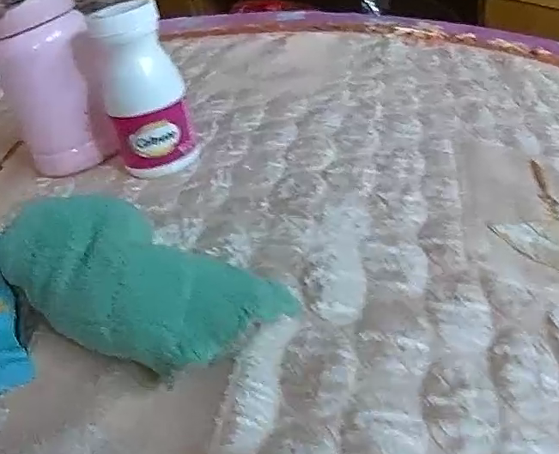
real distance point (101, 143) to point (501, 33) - 0.454m
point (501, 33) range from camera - 0.550m
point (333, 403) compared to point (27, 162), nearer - point (333, 403)
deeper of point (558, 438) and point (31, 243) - point (31, 243)
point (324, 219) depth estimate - 0.270m
